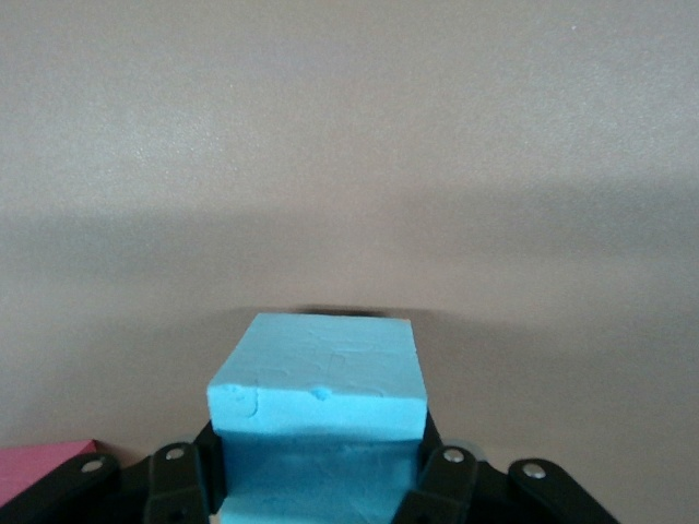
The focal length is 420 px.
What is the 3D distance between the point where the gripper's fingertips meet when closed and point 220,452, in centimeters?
4.9

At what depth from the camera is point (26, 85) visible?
0.181m

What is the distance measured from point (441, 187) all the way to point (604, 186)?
0.217 ft

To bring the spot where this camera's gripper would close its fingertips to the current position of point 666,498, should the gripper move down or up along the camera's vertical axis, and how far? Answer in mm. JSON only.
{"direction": "down", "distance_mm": 47}

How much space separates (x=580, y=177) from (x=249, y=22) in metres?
0.148

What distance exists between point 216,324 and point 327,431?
0.101 metres

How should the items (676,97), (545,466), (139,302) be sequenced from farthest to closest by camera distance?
(139,302) > (676,97) > (545,466)

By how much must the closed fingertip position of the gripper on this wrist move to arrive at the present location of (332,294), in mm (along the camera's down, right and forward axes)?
(-50, 1, 26)

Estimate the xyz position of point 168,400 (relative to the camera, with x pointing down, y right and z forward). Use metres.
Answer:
(0.066, -0.091, 0.207)

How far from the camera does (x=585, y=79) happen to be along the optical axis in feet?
0.539

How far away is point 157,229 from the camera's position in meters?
0.190

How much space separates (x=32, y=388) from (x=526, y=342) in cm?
24.3

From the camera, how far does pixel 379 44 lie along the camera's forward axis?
0.549 feet

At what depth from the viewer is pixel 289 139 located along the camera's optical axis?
17.8 centimetres

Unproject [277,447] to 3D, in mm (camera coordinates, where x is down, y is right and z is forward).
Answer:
(50, -21, 118)

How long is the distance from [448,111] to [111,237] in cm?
15.8

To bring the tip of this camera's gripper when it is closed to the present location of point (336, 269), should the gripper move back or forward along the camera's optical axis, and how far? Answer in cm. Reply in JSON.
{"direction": "forward", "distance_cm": 2.3}

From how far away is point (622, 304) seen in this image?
0.181 m

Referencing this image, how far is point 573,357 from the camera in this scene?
0.188m

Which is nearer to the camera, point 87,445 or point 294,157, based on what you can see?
point 294,157

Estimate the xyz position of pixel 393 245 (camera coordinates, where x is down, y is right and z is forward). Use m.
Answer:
(-0.009, 0.018, 0.183)

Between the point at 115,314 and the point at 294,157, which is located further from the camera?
the point at 115,314

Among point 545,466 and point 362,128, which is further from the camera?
point 362,128

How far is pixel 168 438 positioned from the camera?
212mm

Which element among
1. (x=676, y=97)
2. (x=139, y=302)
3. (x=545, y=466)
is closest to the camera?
(x=545, y=466)

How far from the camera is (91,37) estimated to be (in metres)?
0.175

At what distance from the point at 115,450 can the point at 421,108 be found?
0.223m
